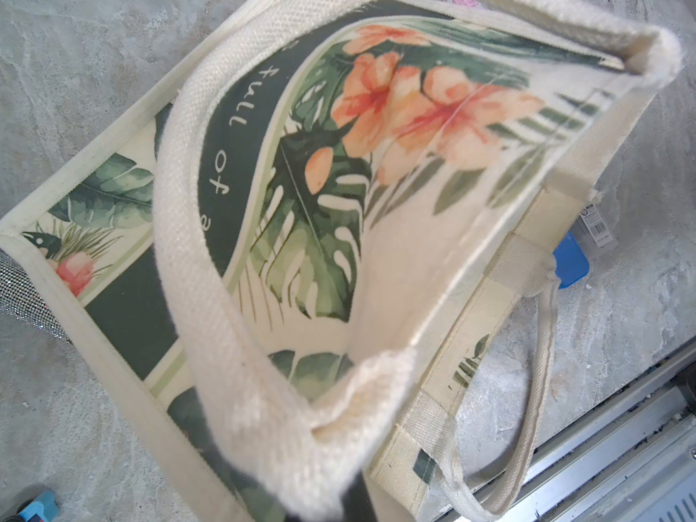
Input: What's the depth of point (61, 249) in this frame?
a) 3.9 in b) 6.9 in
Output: b
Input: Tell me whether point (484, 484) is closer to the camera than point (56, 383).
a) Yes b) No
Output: b
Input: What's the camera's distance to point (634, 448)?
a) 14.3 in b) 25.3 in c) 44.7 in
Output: a
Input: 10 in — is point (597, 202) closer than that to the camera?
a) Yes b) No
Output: b
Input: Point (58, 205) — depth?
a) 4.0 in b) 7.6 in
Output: b
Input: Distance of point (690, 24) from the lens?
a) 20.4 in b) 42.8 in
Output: a
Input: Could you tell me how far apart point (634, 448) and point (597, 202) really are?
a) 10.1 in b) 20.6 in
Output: a
